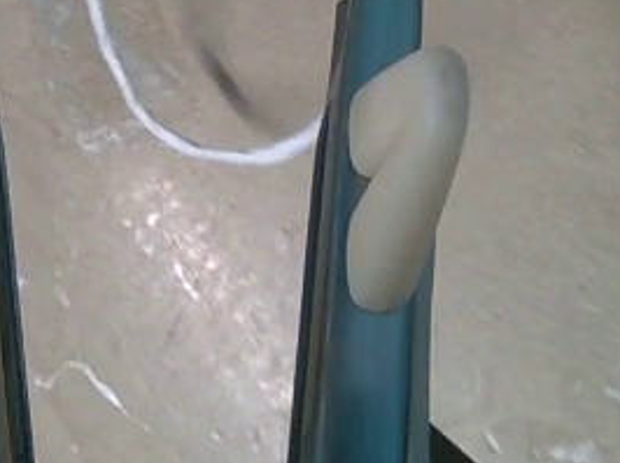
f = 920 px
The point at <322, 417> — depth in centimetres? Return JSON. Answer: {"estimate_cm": 7.5}
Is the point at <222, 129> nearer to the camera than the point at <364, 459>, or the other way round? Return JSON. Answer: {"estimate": "point at <364, 459>"}
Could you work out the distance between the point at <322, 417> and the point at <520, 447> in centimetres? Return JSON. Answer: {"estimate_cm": 14.4}
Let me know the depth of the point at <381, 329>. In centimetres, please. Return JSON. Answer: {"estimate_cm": 7.7}
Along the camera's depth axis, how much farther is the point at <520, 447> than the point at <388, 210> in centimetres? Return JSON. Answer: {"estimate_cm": 13.3}
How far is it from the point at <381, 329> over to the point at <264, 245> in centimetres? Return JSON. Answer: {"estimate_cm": 15.3}
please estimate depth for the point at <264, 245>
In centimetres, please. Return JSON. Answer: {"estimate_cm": 22.8}
